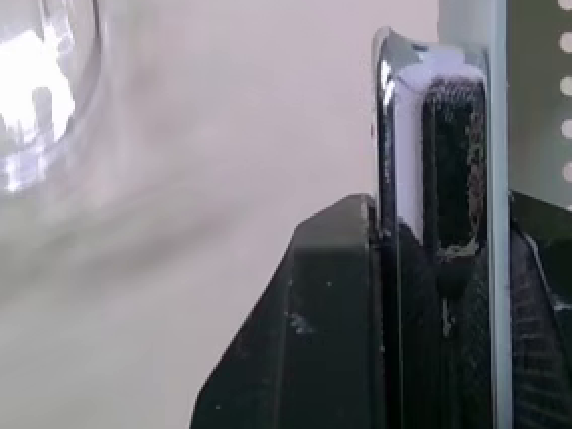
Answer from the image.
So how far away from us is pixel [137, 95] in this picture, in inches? I'd say 10.8 inches.
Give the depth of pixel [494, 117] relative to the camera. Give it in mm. I'd estimate 75 millimetres.
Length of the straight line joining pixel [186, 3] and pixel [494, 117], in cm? Looks like 22.3 centimetres.
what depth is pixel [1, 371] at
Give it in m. Roughly 0.262 metres from the viewpoint.
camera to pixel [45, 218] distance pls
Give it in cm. Depth: 26.8 centimetres.
